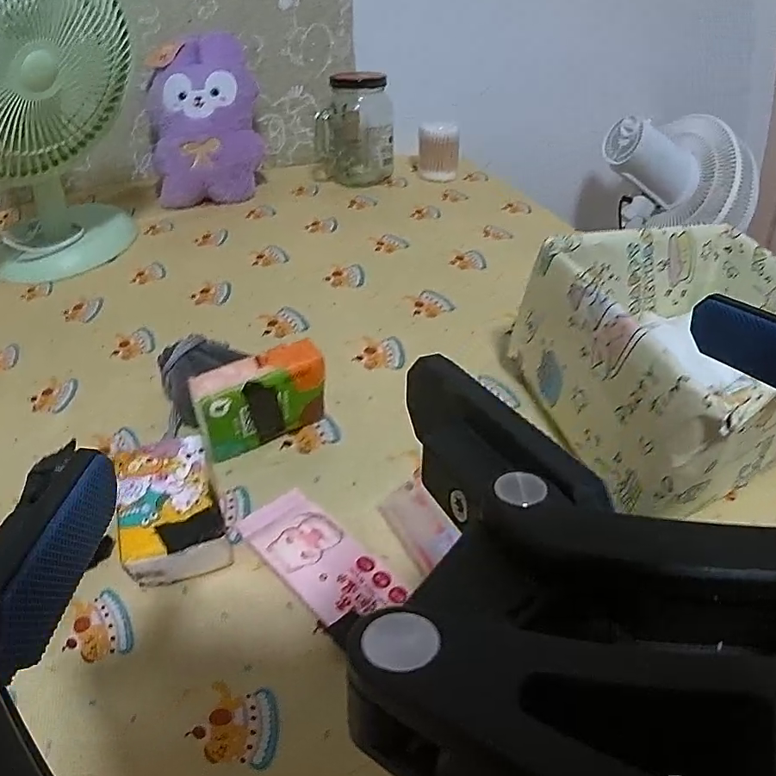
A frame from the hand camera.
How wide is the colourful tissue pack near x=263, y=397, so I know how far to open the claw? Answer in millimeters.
72 millimeters.
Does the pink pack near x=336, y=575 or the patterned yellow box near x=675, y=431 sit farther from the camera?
The pink pack.
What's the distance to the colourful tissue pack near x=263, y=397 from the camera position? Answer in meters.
0.275 meters.
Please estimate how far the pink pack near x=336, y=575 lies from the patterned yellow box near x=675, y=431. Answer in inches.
6.4 inches.
